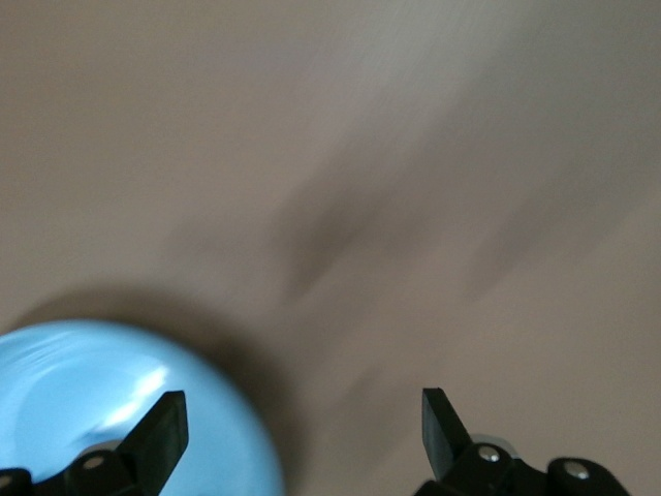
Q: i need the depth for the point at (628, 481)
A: About 22.7 cm
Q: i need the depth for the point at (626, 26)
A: About 17.4 cm
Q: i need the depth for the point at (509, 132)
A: About 18.9 cm
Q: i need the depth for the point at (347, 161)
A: About 19.8 cm
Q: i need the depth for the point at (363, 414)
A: About 23.5 cm
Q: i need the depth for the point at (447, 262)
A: About 20.7 cm
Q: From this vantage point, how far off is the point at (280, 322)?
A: About 22.2 cm
